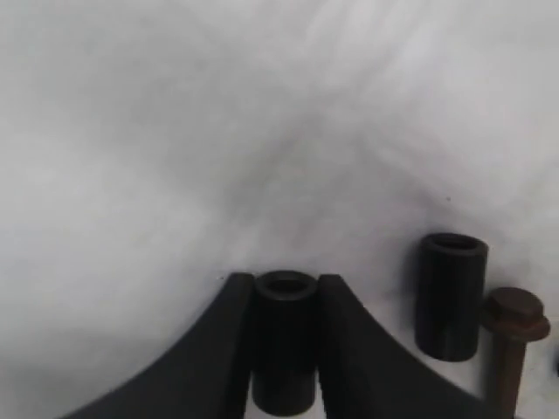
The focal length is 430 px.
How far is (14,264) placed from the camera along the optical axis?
4.14 inches

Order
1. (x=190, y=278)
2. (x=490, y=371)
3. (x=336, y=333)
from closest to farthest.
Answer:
(x=336, y=333), (x=190, y=278), (x=490, y=371)

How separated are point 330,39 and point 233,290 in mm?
68

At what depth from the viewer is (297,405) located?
11.3cm

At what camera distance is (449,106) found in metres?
0.123

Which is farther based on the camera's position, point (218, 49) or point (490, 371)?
point (490, 371)

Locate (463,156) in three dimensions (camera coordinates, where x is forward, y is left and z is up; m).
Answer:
(0.128, -0.054, 0.010)

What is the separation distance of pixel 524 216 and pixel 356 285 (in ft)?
0.193

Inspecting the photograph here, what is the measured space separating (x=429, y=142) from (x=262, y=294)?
0.064m

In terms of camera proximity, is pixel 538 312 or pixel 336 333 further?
pixel 538 312

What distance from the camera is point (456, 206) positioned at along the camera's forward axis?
5.18 inches

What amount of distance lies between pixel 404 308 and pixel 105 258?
8.9 cm

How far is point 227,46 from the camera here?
10.5 cm

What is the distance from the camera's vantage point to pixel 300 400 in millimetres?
113

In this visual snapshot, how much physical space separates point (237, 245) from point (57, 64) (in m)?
0.061

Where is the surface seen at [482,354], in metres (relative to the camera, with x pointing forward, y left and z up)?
(0.146, -0.068, -0.055)

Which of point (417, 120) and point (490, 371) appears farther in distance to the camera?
point (490, 371)

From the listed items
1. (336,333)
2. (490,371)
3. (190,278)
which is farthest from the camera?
(490,371)

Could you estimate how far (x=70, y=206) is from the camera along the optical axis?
0.345ft

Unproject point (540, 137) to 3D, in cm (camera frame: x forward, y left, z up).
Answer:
(13.3, -7.9, 1.6)

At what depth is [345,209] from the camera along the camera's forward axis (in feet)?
0.403

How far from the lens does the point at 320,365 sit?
0.110 m

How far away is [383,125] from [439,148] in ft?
0.064
